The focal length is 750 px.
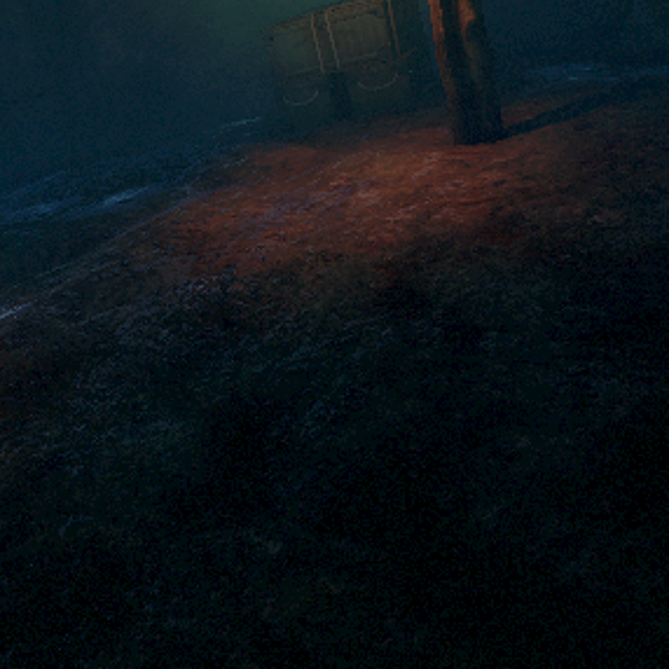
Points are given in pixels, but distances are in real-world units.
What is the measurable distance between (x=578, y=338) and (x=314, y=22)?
336 inches

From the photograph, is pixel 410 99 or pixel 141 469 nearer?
pixel 141 469

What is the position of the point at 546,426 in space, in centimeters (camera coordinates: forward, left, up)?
(381, -96, -41)

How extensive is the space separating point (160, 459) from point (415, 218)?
12.2ft

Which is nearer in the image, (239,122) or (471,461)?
(471,461)

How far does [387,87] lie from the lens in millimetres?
11518

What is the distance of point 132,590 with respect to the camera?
11.1 ft

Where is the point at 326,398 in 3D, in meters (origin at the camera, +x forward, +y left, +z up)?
(4.49, 0.08, -0.36)

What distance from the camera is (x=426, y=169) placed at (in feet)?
26.8

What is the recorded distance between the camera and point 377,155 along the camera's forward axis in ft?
30.1

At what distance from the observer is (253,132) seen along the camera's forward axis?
1328 centimetres

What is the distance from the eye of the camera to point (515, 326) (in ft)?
15.5

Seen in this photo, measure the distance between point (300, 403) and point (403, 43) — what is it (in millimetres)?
8788

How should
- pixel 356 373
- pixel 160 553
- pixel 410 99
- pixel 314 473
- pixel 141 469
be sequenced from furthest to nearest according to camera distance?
pixel 410 99 → pixel 356 373 → pixel 141 469 → pixel 314 473 → pixel 160 553

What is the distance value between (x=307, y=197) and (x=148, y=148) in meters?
7.33

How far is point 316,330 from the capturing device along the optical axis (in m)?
5.40

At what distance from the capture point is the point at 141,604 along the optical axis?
330cm

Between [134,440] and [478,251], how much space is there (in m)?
3.14

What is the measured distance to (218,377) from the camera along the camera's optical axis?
505 centimetres

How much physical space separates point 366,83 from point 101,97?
6.09 m

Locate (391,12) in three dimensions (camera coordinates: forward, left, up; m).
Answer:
(11.04, -0.82, 4.83)

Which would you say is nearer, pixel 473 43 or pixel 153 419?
pixel 153 419

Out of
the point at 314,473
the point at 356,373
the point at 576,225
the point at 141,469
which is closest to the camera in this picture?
the point at 314,473
